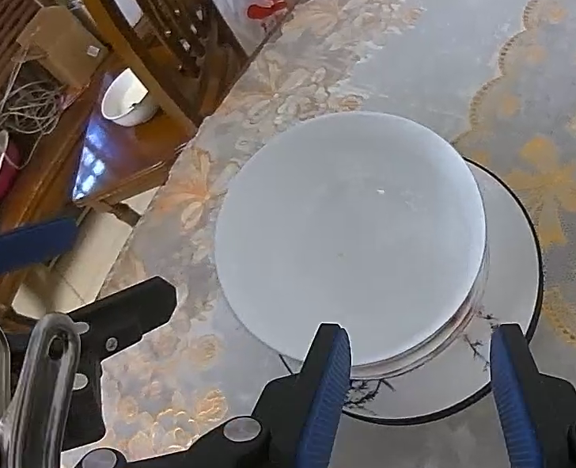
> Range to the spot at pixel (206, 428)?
It's about 36.7 cm away.
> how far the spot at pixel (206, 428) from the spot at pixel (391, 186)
It comes to 25.3 cm.
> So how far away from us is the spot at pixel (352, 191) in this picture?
23.7 cm.
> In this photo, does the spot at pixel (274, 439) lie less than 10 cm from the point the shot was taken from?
yes
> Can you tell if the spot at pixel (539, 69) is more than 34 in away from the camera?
no
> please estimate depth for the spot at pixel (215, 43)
It's roughly 103.1 cm from the lens.
